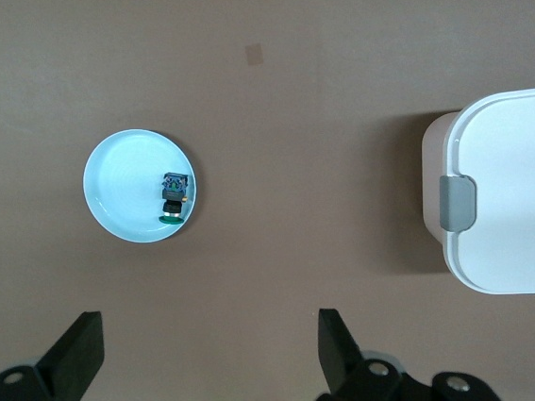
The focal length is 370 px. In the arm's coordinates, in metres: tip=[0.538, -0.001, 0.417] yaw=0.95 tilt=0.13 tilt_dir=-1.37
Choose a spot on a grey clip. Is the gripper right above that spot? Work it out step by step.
Grey clip: at (458, 203)
Going straight down, the gripper lands at: (253, 167)
Offset right in the image ≈ 0.240 m
Offset up in the image ≈ -0.019 m
Image right, in the arm's axes = (cos(yaw), sin(yaw)) = (cos(0.95), sin(0.95)) = (0.582, 0.813)
Image up, in the arm's axes = (-sin(yaw), cos(yaw)) = (-0.813, 0.582)
Move = offset right × image right + offset up × image up = 0.240 × (0.582, 0.813) + (-0.019) × (-0.813, 0.582) = (0.155, 0.184) m
Target = tip + move = (0.538, -0.001) + (0.155, 0.184) = (0.693, 0.183) m
Length of the move = √(0.155² + 0.184²) = 0.241 m
Lined up (within 0.02 m)? 0.241 ≥ 0.02, so no
